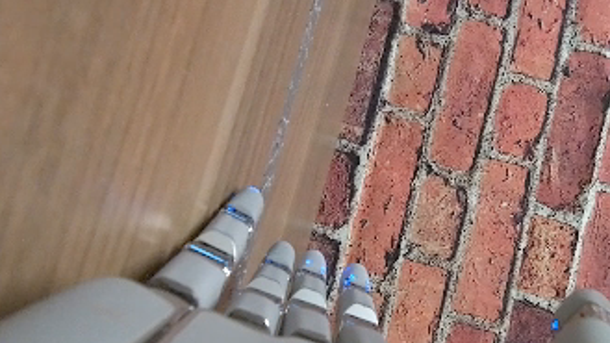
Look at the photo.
- Give me the range from the camera to the point at x=50, y=273.
- Approx. 9.5 cm.
- Which has the lower depth value, the point at x=323, y=26 or the point at x=501, y=97?
- The point at x=323, y=26.
- I'm trying to tell which is farther from the camera, the point at x=0, y=254 or the point at x=473, y=295.
- The point at x=473, y=295.
- What is the distance between the camera and the point at x=330, y=38?
- Approx. 32.5 cm.
